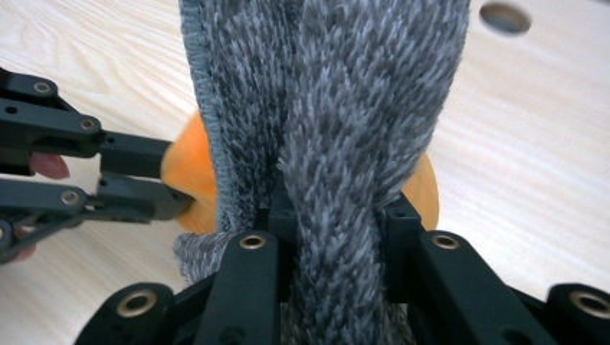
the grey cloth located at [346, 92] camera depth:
7 cm.
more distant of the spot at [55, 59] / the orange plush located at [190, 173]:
The spot at [55, 59].
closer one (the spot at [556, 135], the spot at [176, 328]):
The spot at [176, 328].
